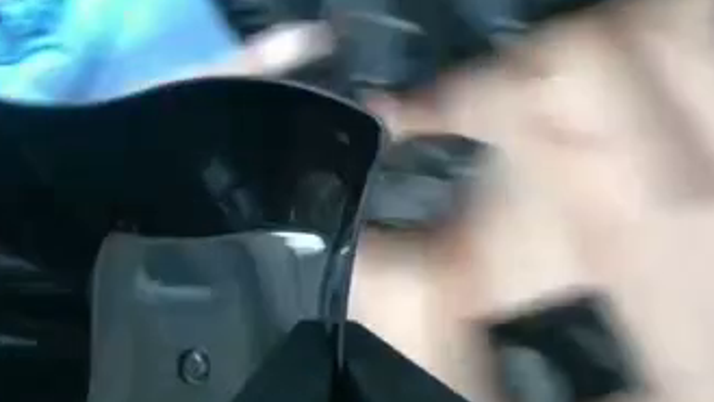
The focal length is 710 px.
Please tell me whether the point at (x=27, y=272) or the point at (x=623, y=311) is farther from the camera.
The point at (x=623, y=311).
How far into the scene is the point at (x=274, y=70), counting from the camera, in mm? Roughly is fine.
693 millimetres.
Tell me how far into the scene the point at (x=641, y=114) sits, measured from the camera. Answer in mm. Roughly is fine.
448 millimetres.
For this image, determine the depth of the point at (x=168, y=322). Answer in mm. Roughly is fine.
121 millimetres.
What's the range from the camera to the point at (x=385, y=72), in mm? Roughly is fine.
566 millimetres.
What's the camera depth reading for the point at (x=51, y=331), in mm? Roughly is fine.
125 millimetres.
